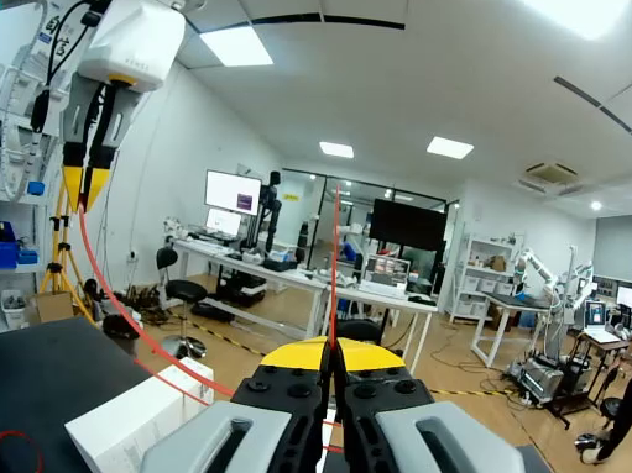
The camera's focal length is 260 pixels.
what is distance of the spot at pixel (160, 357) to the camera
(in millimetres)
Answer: 1497 mm
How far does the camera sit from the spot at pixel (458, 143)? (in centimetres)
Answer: 298.0 cm
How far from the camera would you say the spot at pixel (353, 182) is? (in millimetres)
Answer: 5128 mm
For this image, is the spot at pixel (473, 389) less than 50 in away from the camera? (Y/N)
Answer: N
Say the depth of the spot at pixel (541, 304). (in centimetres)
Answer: 205.6 cm
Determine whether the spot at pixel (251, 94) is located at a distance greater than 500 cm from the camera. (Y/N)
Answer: N
